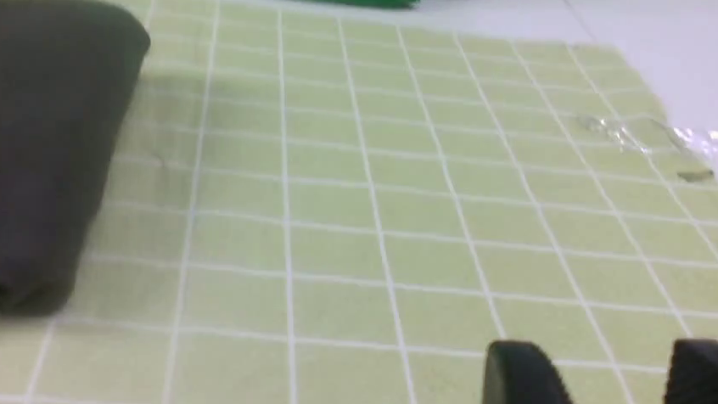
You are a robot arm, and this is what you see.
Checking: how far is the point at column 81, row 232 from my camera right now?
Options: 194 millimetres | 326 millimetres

326 millimetres

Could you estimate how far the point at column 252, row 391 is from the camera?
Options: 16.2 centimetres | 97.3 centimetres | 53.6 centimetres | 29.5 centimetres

29.5 centimetres

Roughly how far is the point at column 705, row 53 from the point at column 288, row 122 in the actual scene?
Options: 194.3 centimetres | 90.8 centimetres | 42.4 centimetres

42.4 centimetres

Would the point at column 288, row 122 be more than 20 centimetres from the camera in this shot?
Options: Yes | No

Yes

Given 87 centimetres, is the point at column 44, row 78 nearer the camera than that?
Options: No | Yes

Yes

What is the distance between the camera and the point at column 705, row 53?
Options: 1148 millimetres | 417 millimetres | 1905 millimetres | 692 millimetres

692 millimetres

